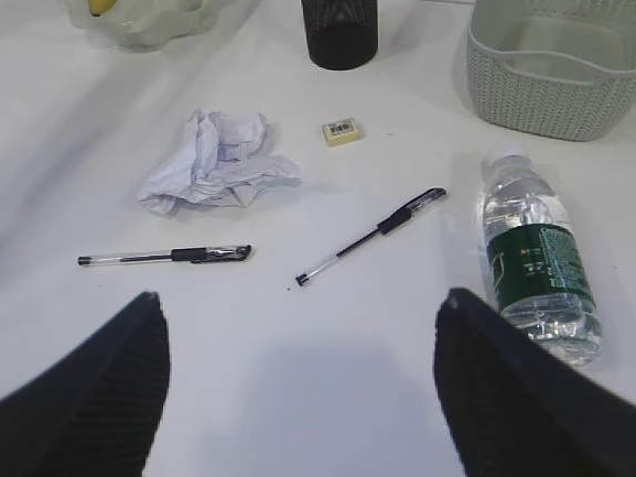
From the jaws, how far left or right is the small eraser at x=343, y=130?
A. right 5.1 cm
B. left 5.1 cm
A
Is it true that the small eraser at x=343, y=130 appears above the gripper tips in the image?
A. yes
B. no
A
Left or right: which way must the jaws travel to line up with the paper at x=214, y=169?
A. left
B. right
A
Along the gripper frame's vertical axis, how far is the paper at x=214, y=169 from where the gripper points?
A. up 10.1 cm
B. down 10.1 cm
B
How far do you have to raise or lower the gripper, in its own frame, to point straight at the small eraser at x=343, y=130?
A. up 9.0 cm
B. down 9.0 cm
B
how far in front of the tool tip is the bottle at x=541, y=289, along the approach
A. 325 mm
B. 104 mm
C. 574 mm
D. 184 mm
D
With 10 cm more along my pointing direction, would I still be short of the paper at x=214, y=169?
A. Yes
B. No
A
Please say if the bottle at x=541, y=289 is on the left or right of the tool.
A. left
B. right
B
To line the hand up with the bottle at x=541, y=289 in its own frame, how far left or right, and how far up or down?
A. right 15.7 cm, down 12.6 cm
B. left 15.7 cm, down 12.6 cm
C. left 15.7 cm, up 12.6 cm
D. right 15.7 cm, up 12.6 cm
A
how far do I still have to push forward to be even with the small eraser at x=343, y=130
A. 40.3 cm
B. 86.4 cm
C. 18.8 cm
A
